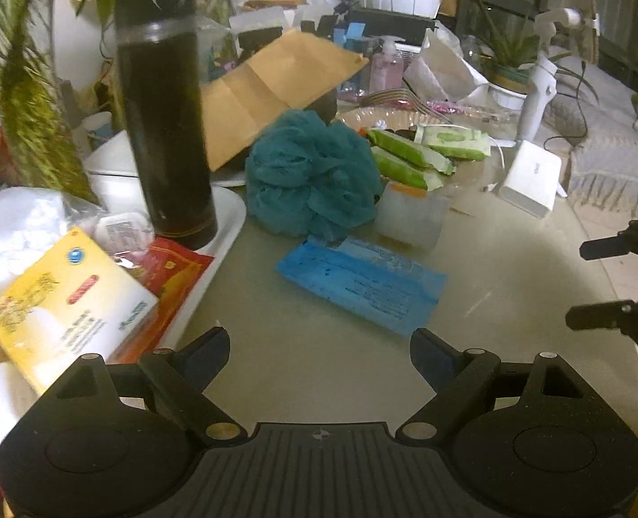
Distance from camera to the surface at x=538, y=209: does it exceed 15 centimeters? Answer yes or no. yes
Distance from camera to the surface at x=503, y=350: does it exceed 60 centimeters? Answer yes or no. no
Distance from camera to the surface at x=351, y=313: does it exceed 60 centimeters? Answer yes or no. no
Distance from camera to the surface at x=580, y=326: does it exceed 10 centimeters? Answer yes or no. yes
Distance from camera to the surface at x=357, y=257: does it exceed 10 centimeters? Answer yes or no. yes
Distance from camera to the surface at x=253, y=342: does it exceed 32 centimeters? Answer yes or no. no
